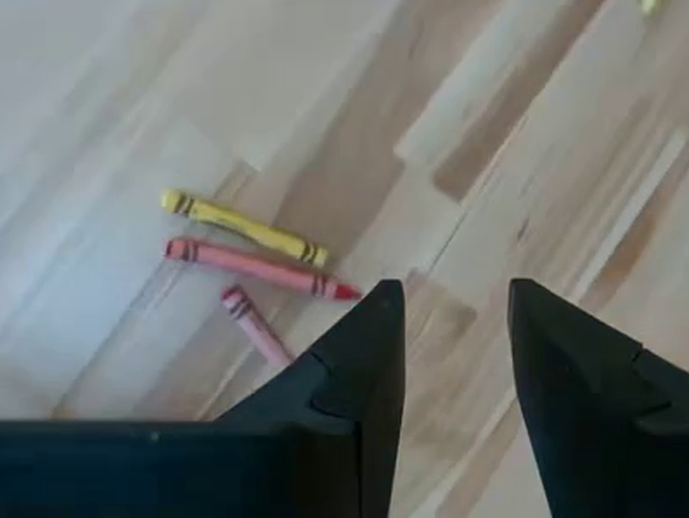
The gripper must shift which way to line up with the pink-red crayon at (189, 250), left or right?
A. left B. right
A
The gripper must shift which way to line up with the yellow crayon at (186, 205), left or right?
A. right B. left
B
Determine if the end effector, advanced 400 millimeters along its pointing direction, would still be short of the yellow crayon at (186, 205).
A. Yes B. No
B
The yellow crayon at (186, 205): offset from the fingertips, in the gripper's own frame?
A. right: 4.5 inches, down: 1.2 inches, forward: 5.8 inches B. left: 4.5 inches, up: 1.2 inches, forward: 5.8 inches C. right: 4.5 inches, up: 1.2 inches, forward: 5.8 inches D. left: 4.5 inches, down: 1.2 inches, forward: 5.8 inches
D
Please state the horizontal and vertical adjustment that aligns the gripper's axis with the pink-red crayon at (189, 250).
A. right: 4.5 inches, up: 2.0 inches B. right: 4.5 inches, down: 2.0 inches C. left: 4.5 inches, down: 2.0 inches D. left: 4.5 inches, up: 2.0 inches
C
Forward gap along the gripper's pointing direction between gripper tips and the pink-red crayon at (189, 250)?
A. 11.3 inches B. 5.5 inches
B
